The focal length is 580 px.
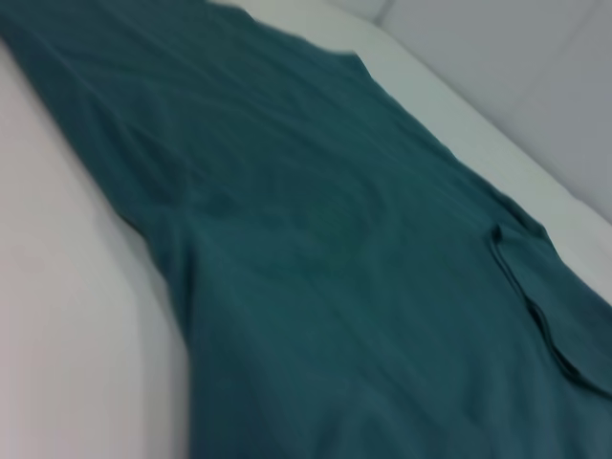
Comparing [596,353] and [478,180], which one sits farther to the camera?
[478,180]

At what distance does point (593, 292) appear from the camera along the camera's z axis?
54.1 centimetres

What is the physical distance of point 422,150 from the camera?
2.187 feet

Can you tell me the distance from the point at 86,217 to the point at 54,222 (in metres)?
0.02

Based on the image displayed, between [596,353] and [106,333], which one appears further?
[596,353]

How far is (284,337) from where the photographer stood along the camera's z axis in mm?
276

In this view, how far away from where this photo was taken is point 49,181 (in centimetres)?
29.3

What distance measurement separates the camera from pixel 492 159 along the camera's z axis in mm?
833

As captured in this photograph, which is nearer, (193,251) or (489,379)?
(193,251)

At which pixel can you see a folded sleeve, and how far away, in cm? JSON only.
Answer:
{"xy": [545, 297], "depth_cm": 49.2}

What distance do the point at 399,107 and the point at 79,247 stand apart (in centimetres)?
57.1

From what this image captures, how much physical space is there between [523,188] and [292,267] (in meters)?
0.55

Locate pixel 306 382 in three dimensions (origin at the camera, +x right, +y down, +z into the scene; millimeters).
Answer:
(3, 65, 255)

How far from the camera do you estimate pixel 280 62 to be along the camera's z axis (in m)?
0.65

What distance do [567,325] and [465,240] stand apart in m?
0.10

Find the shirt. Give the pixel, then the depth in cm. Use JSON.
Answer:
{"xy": [336, 268], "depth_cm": 35.7}

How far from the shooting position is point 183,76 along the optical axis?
0.48 m

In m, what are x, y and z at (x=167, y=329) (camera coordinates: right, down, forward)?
(-0.058, 0.042, 0.256)

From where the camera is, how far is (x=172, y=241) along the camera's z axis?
28.7 cm
